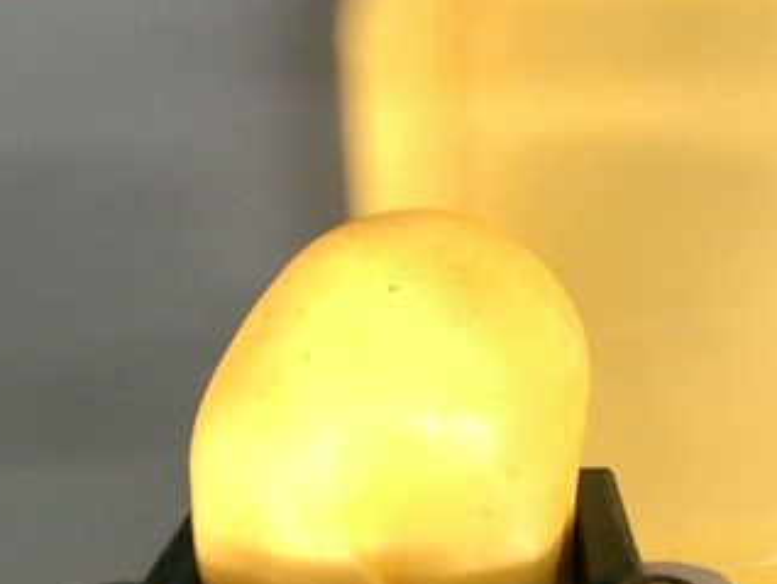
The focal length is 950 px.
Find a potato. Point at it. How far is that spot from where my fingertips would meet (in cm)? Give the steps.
Where the fingertips would meet: pixel (414, 559), depth ≈ 16.4 cm
Potato: pixel (394, 416), depth ≈ 12.0 cm
Ahead = object depth − fingertip depth = 12.0 − 16.4 = -4.4 cm
Right of the fingertips ≈ 0.0 cm
Down from the fingertips ≈ -3.5 cm
Total distance = √(ahead² + right² + down²) = √((-4.4)² + 0.0² + (-3.5)²) = 5.6 cm
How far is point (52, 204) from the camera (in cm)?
26.2
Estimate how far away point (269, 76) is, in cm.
25.7
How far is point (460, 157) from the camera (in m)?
0.267
